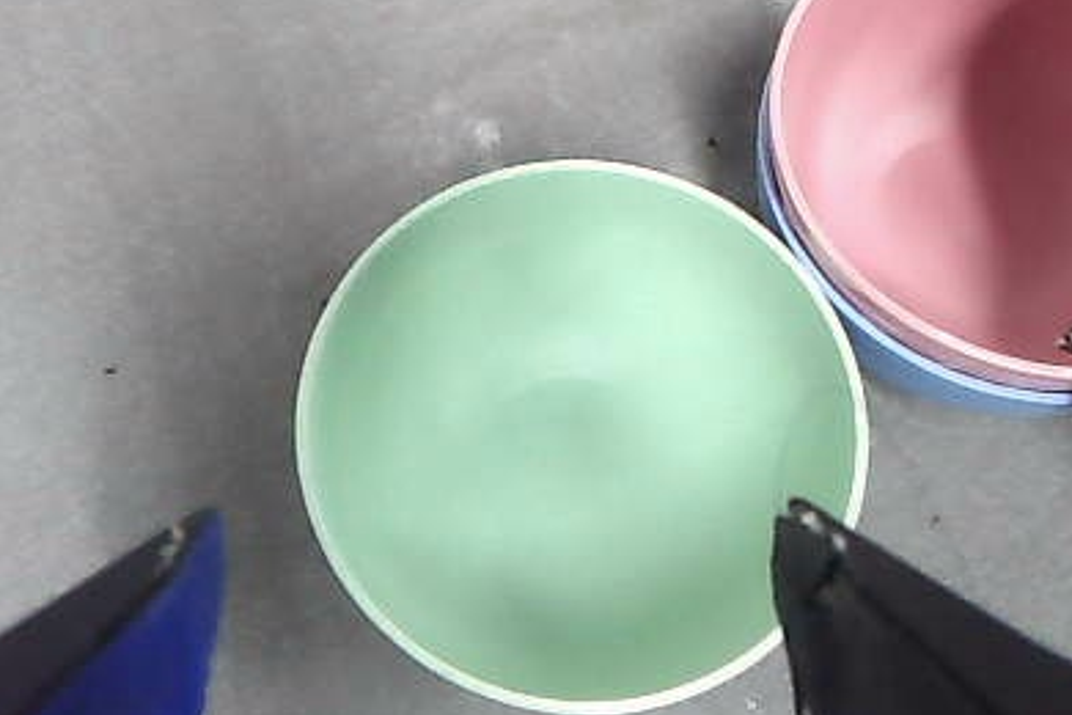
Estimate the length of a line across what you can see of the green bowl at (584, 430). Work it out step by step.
True span ≈ 14.9 cm
Opposite edges: (427, 666), (726, 201)
Span in pixels = √((726 - 427)² + (666 - 201)²) = 553 px
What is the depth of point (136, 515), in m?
0.40
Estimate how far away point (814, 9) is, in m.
0.35
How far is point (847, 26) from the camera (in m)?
0.37
